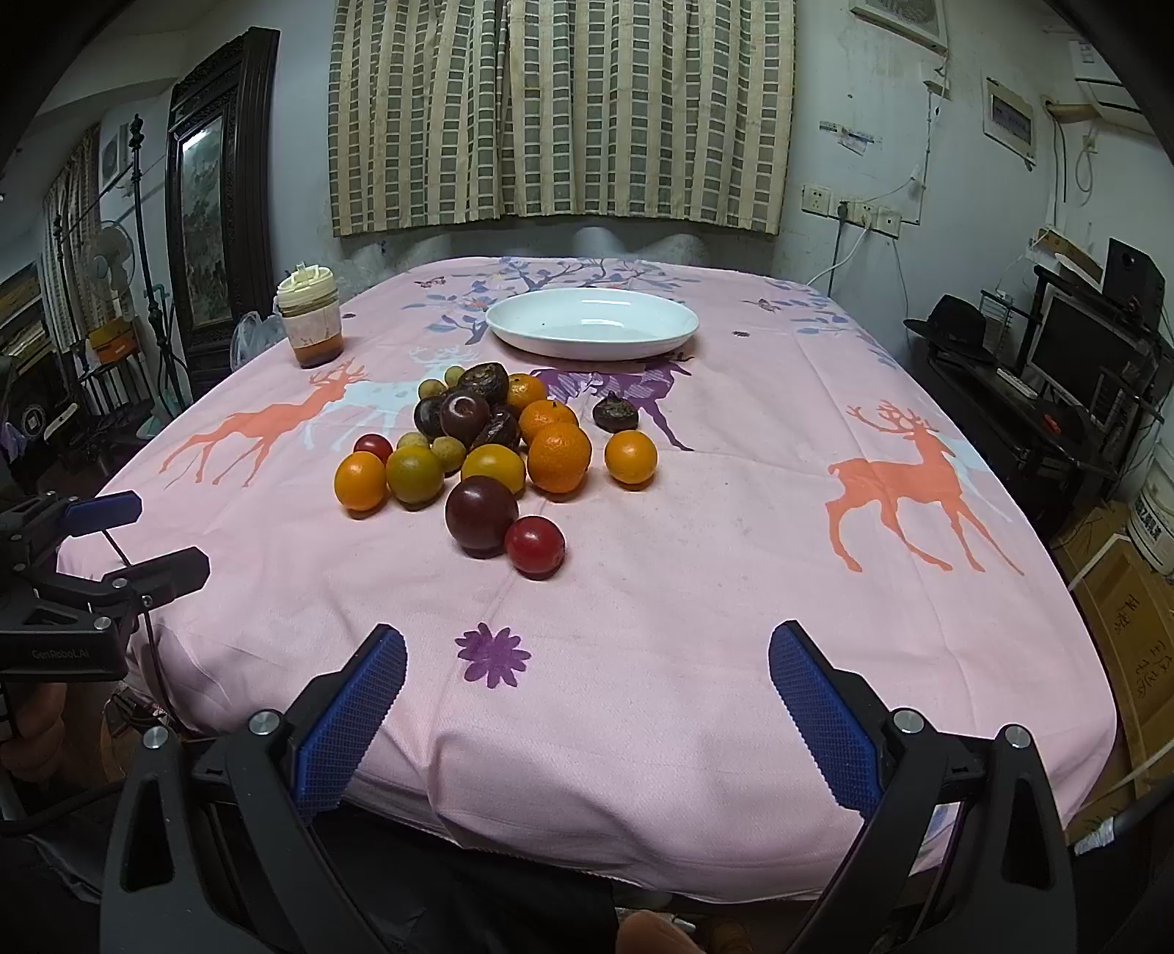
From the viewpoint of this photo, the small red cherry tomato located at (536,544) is 23 centimetres away.
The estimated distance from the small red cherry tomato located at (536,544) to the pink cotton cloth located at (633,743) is 11 centimetres.
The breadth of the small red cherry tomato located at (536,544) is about 3 centimetres.
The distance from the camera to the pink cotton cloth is 15 centimetres.
